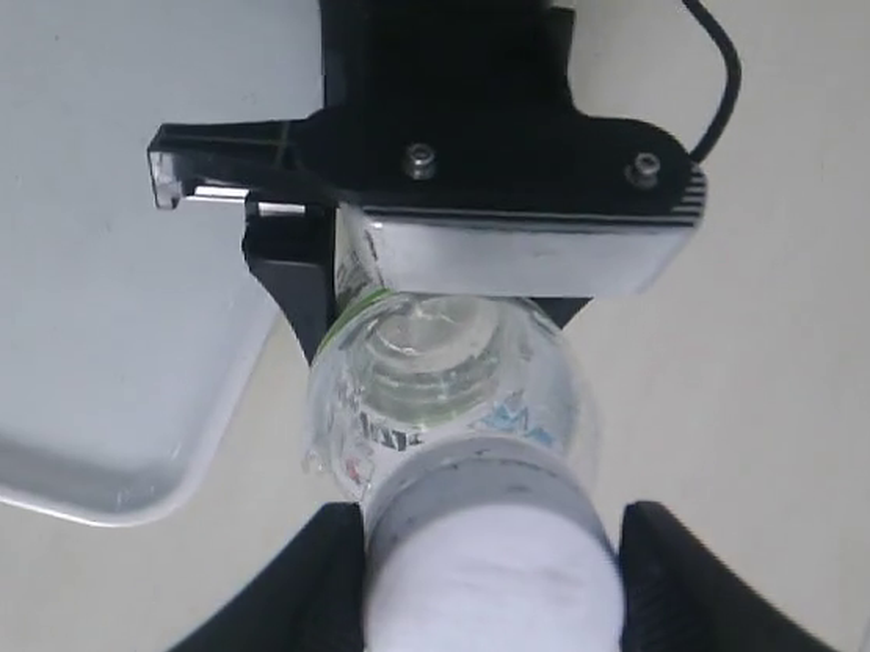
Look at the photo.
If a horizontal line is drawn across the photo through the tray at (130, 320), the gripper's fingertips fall below it.
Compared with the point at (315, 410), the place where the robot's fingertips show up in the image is lower.
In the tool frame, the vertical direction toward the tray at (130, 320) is down.
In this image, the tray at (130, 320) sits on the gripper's left.
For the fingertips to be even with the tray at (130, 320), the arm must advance 0.188 m.
